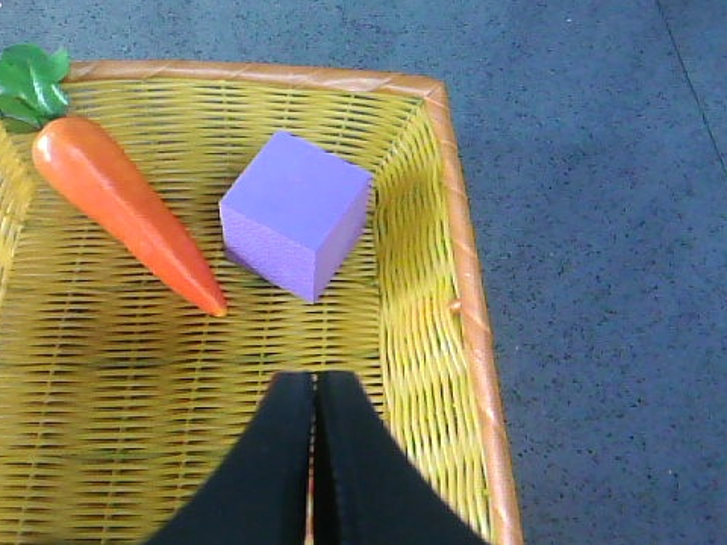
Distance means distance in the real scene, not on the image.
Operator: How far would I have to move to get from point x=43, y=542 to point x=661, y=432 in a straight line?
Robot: 326 mm
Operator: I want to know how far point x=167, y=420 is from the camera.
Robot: 385 mm
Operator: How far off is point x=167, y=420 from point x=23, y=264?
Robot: 128 mm
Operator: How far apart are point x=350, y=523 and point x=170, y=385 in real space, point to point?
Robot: 338 mm
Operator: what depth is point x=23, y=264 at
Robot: 417 mm
